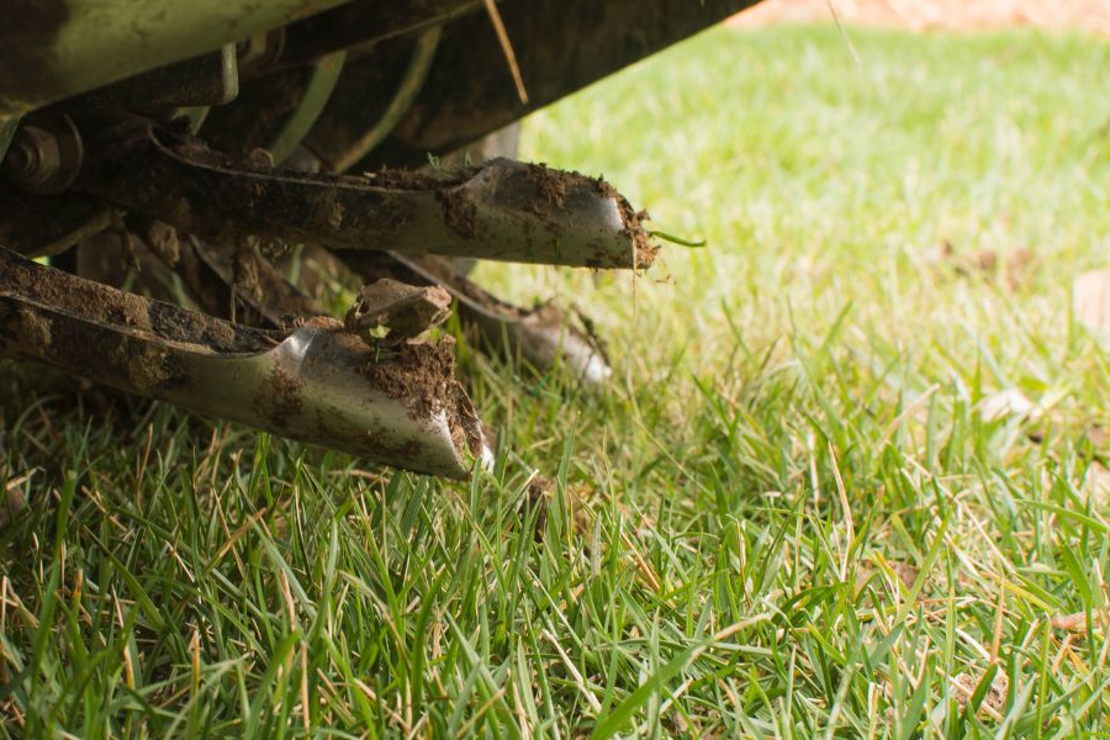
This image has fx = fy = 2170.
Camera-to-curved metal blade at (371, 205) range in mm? 519 mm
